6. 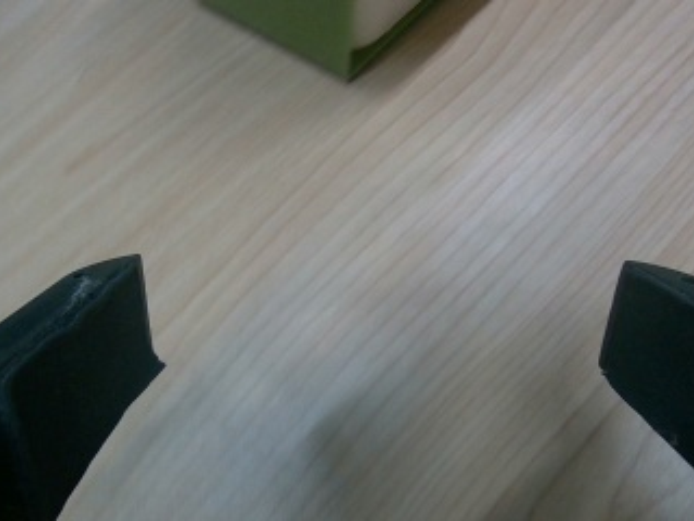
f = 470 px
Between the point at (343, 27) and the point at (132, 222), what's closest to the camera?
point at (343, 27)
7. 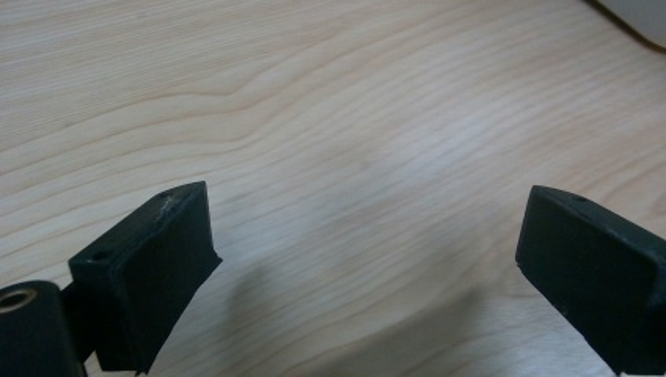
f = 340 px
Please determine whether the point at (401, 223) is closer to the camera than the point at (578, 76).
Yes
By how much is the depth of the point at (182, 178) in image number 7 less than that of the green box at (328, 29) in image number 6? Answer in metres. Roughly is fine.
0.03
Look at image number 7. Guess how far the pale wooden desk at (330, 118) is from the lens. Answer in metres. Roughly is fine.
0.14
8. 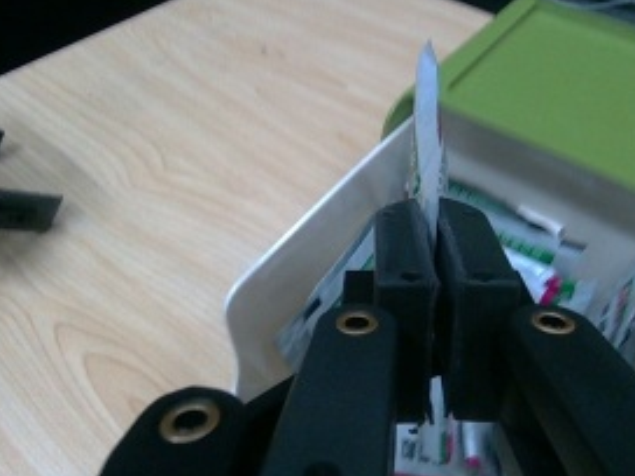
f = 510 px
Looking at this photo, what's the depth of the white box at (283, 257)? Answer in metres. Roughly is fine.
0.18
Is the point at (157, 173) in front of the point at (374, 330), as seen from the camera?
No
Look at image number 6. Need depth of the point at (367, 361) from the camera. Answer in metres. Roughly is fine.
0.13
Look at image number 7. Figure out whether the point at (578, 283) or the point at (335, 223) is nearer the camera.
point at (578, 283)
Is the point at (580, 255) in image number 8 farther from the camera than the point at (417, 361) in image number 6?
Yes
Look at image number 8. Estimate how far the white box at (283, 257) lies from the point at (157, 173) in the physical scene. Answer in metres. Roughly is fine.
0.22
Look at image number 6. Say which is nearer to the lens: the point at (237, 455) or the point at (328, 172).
point at (237, 455)
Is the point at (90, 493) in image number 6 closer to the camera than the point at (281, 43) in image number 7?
Yes
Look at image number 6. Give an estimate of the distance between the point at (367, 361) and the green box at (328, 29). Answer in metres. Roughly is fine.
0.11
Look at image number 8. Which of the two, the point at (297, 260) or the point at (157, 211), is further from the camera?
point at (157, 211)
